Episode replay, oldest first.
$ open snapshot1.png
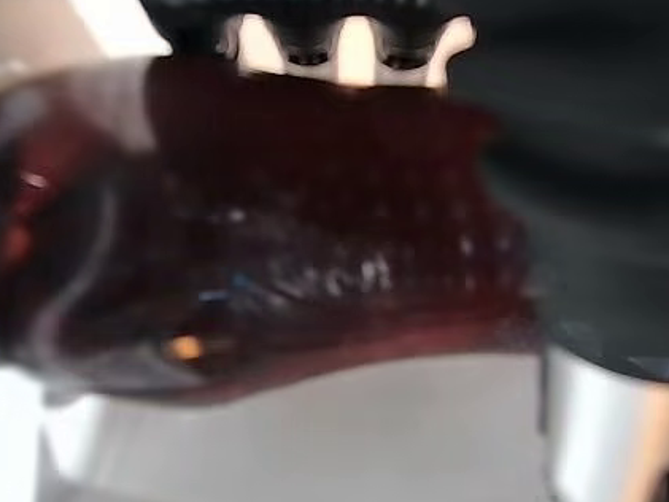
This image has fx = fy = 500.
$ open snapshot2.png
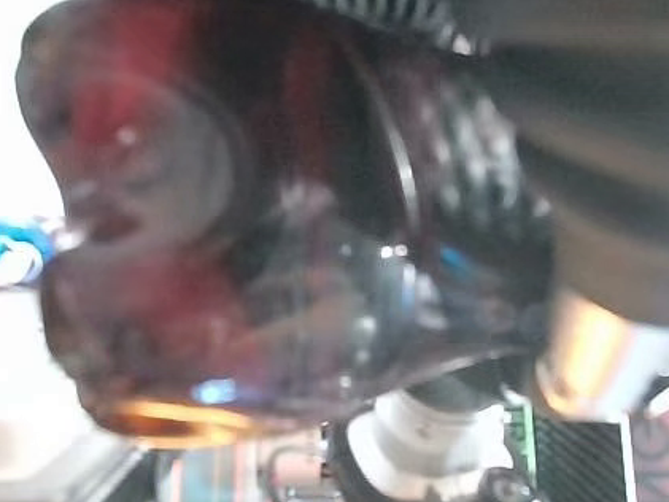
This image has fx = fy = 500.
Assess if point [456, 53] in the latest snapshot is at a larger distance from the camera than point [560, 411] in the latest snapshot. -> no
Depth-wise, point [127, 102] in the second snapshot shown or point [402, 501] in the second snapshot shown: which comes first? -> point [127, 102] in the second snapshot shown
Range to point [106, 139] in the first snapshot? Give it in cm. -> approximately 9.9 cm
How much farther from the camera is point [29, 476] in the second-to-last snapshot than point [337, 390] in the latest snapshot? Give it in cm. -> 4.0 cm
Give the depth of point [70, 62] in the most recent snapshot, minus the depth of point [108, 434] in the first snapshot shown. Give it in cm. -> -6.4 cm
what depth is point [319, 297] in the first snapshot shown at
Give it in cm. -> approximately 9.3 cm
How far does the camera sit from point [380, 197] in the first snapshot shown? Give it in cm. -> approximately 9.5 cm
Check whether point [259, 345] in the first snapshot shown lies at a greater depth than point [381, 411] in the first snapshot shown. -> no
